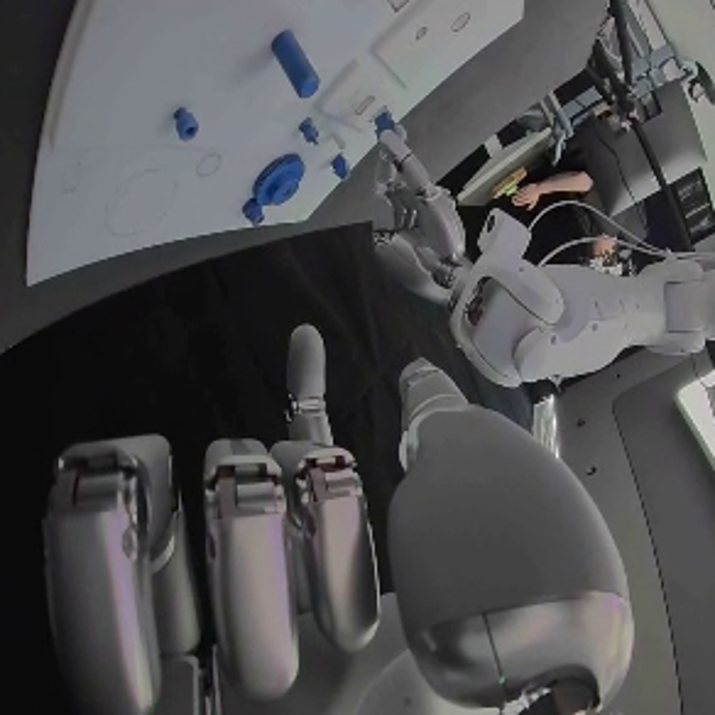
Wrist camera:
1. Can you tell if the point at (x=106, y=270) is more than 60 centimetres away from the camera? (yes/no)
No
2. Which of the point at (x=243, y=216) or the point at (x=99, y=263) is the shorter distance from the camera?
The point at (x=99, y=263)
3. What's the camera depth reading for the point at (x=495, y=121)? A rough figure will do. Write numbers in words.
Sixty-two centimetres
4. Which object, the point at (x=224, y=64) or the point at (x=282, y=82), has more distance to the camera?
The point at (x=282, y=82)
